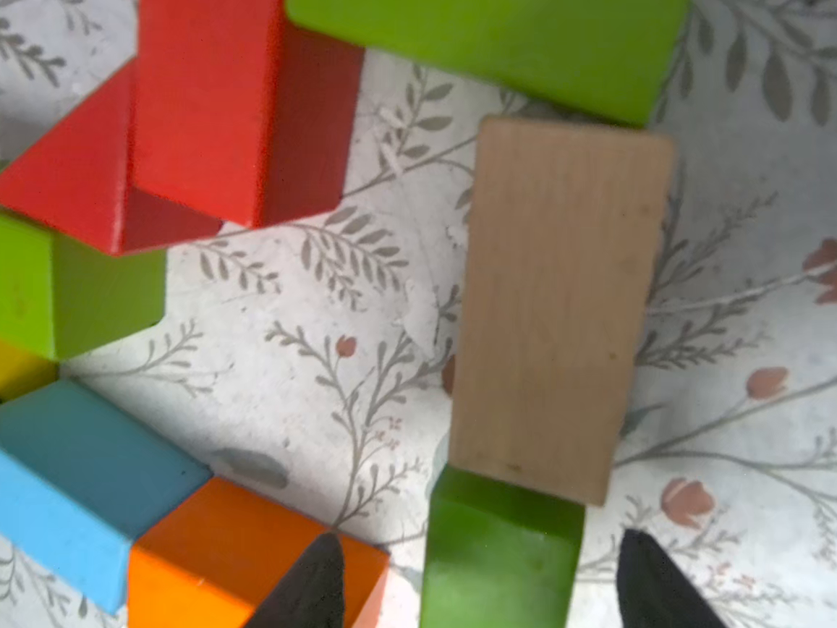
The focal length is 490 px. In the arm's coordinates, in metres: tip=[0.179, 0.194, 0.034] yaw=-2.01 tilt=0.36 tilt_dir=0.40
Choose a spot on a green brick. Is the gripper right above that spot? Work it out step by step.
Green brick: pixel (493, 608)
Spot straight below the gripper: (491, 560)
Gap right in the picture: about 0.001 m
Gap up in the picture: about -0.009 m
Picture right, in the arm's axes = (cos(yaw), sin(yaw)) = (cos(-2.01), sin(-2.01)) = (-0.425, -0.905)
Picture up, in the arm's axes = (-sin(yaw), cos(yaw)) = (0.905, -0.425)
Move = gap right * picture right + gap up * picture up = 0.001 * (-0.425, -0.905) + (-0.009) * (0.905, -0.425) = (-0.009, 0.003) m
Goal = tip + move = (0.179, 0.194) + (-0.009, 0.003) = (0.170, 0.197) m
Length of the move = sqrt((-0.009)^2 + 0.003^2) = 0.009 m
Lined up (within 0.02 m)? 0.009 < 0.02, so yes
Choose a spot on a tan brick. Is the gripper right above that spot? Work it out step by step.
Tan brick: pixel (552, 307)
Spot straight below the gripper: (491, 560)
Gap right in the picture: about 0.011 m
Gap up in the picture: about 0.048 m
Picture right, in the arm's axes = (cos(yaw), sin(yaw)) = (cos(-2.01), sin(-2.01)) = (-0.425, -0.905)
Picture up, in the arm's axes = (-sin(yaw), cos(yaw)) = (0.905, -0.425)
Move = gap right * picture right + gap up * picture up = 0.011 * (-0.425, -0.905) + 0.048 * (0.905, -0.425) = (0.039, -0.030) m
Goal = tip + move = (0.179, 0.194) + (0.039, -0.030) = (0.218, 0.164) m
Length of the move = sqrt(0.039^2 + (-0.030)^2) = 0.049 m
Lined up (within 0.02 m)? 0.049 >= 0.02, so no
